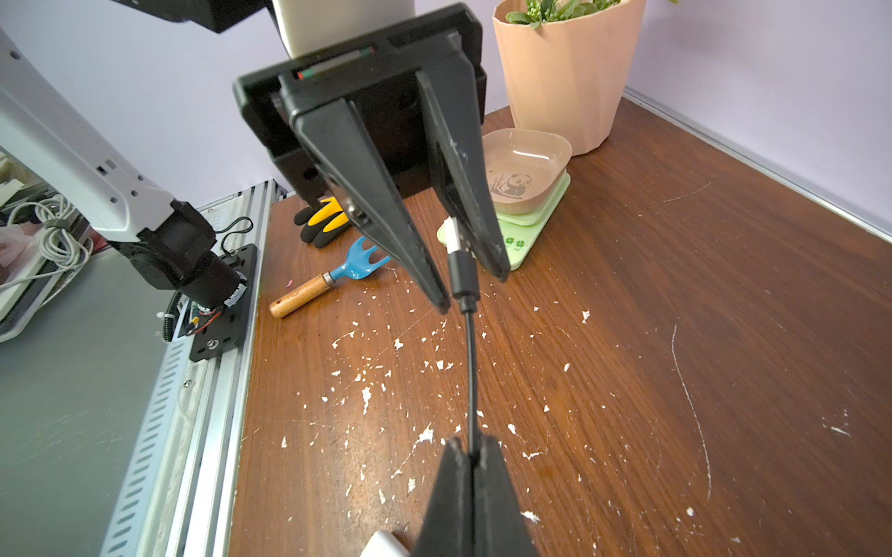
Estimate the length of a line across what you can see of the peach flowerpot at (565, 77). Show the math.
Actual size ~ 16.9 cm
Endpoints: (505, 77), (627, 77)
Size in pixels = 627 - 505 = 122 px
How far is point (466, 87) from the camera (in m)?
0.125
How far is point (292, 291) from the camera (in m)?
0.436
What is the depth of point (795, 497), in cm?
22.3
